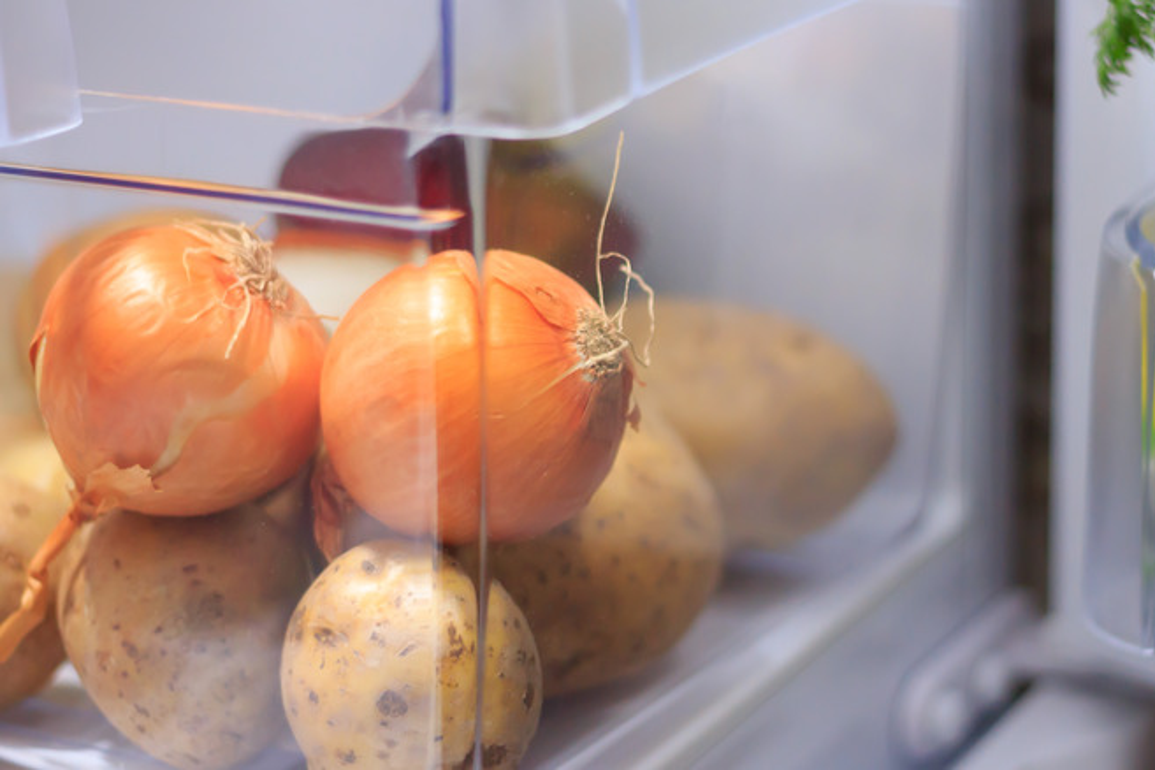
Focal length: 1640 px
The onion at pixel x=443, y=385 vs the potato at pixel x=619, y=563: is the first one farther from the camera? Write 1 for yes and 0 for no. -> 0
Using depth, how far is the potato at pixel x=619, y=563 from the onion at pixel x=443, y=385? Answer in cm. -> 8.2 cm.
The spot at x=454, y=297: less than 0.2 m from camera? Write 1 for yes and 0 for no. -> 0
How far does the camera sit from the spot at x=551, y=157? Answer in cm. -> 37.8 cm.
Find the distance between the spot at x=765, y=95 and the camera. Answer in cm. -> 46.7 cm.
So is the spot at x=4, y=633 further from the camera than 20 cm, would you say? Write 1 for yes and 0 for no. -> 1
